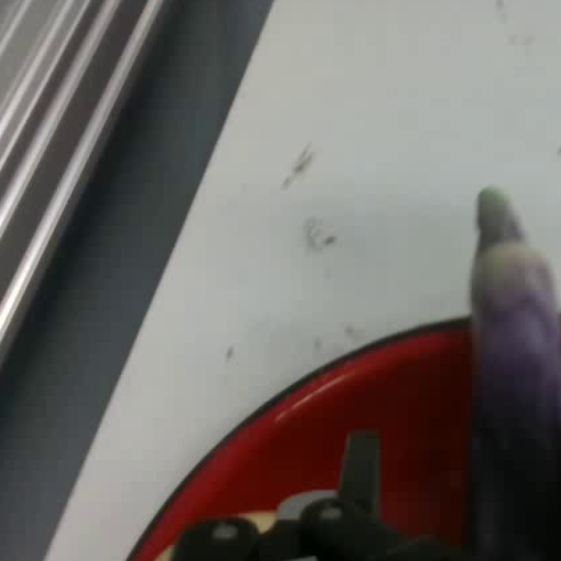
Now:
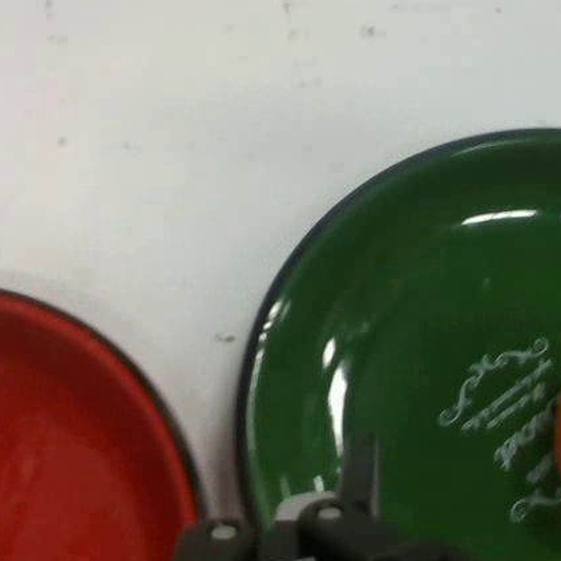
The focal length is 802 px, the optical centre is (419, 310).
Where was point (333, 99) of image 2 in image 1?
out of view
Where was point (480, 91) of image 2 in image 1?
out of view
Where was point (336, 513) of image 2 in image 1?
on the gripper
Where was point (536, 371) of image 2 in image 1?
out of view
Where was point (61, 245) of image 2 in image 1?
out of view
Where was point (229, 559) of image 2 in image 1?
on the gripper
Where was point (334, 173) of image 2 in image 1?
out of view
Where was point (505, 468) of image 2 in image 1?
out of view
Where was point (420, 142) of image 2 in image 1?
out of view
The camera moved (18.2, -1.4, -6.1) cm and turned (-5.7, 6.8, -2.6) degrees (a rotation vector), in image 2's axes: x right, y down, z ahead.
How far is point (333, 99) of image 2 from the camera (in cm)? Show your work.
Same point in image 1: out of view, so can't triangulate
Depth by eye ≈ 36.6 cm
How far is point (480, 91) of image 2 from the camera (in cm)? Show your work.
Same point in image 1: out of view, so can't triangulate
Depth by eye ≈ 36.4 cm
